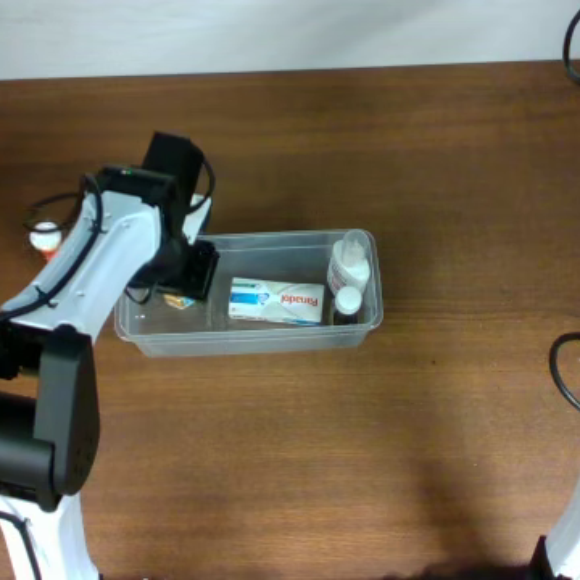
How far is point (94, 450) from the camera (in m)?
0.547
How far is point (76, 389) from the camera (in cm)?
48.4
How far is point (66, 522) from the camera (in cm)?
58.6
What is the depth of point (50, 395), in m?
0.488
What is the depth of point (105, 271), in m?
0.561
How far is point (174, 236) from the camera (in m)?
0.700
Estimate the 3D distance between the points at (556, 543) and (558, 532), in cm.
1.1
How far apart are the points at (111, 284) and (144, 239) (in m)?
0.065
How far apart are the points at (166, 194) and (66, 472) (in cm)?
26.3
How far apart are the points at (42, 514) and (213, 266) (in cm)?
37.5
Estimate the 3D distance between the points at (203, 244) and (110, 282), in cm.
27.1
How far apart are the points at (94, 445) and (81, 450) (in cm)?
2.8
